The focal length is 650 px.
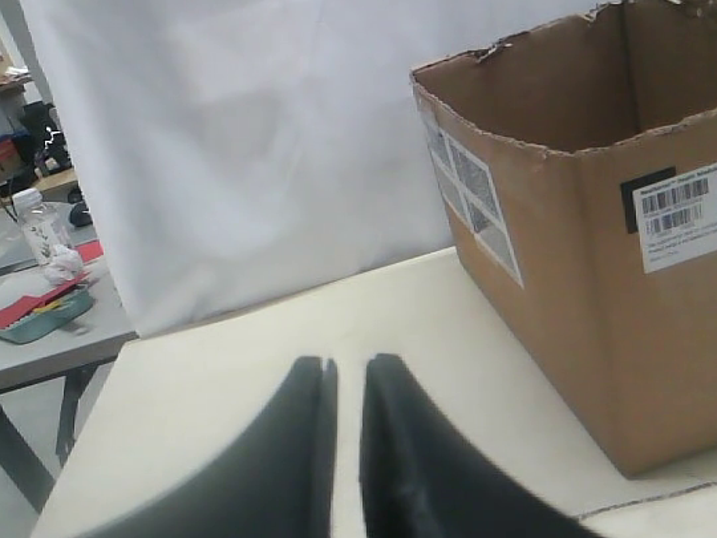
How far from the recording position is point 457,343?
53.4 centimetres

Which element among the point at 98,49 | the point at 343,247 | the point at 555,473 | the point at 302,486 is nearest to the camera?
the point at 302,486

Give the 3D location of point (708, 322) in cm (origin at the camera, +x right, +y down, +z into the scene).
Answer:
(17.5, 2.6, 33.1)

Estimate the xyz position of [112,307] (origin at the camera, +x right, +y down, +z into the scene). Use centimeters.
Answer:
(-30.5, 4.8, 81.2)

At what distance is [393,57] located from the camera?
637mm

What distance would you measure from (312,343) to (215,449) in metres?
0.139

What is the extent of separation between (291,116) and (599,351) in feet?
1.324

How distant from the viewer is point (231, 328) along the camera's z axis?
2.217ft

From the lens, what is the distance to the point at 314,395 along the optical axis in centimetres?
9.7

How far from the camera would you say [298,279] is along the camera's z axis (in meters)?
0.708

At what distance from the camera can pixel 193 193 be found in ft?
2.140

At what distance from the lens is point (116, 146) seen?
615 millimetres

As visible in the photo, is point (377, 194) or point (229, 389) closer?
point (229, 389)

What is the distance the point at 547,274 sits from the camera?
36.7cm

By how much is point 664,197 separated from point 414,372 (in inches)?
10.28

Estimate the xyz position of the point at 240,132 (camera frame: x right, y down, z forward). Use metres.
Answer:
(-0.115, -0.134, 0.637)

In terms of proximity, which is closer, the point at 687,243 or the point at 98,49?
the point at 687,243

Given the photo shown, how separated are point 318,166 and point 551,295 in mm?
348

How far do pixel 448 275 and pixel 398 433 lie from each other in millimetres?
564

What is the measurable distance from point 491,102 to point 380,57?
11.7 centimetres

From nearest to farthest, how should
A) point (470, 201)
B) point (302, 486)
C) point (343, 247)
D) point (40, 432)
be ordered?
point (302, 486) → point (470, 201) → point (343, 247) → point (40, 432)

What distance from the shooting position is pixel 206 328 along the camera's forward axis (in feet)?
2.275

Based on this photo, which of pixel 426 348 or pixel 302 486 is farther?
pixel 426 348
